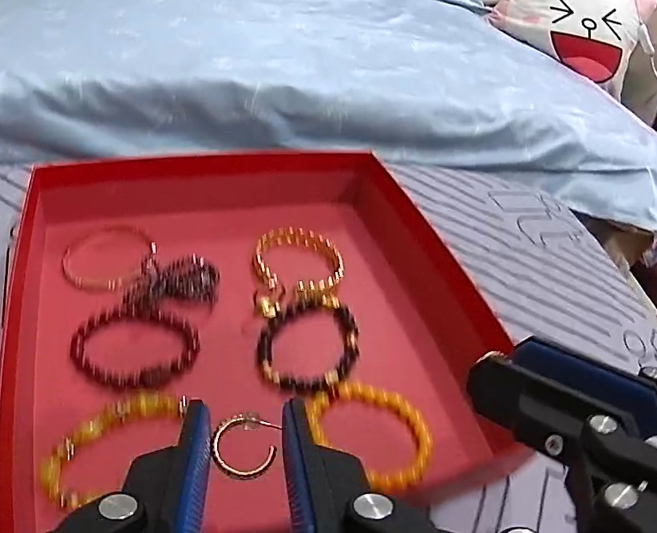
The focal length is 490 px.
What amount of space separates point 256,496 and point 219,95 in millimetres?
375

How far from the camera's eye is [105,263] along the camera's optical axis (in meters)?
0.284

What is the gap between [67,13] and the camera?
554 millimetres

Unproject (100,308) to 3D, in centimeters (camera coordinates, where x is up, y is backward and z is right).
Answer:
(-2.4, -25.9, -13.0)

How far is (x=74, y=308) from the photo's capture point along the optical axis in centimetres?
25.4

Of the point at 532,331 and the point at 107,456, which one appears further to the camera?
the point at 532,331

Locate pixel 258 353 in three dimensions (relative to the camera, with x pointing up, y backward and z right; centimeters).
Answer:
(-4.7, -26.0, -3.7)

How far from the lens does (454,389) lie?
0.274 metres

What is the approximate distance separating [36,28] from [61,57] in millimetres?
142

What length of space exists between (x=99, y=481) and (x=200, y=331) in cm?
10.4

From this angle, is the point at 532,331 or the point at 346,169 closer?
the point at 532,331

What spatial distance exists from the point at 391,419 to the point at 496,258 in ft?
0.615

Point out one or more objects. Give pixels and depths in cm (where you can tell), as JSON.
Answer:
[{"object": "light blue pillow", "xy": [244, 71], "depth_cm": 47.3}, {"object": "cartoon cushion", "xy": [583, 23], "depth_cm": 96.2}, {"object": "red tray", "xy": [19, 374], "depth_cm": 18.8}, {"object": "gold hoop earring", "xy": [244, 456]}]

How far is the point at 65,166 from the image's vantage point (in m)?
0.276

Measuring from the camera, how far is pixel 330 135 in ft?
1.667

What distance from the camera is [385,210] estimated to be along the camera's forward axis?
0.346 m

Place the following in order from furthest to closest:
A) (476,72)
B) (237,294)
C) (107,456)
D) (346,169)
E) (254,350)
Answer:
(476,72), (346,169), (237,294), (254,350), (107,456)

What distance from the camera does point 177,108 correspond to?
44.5 centimetres
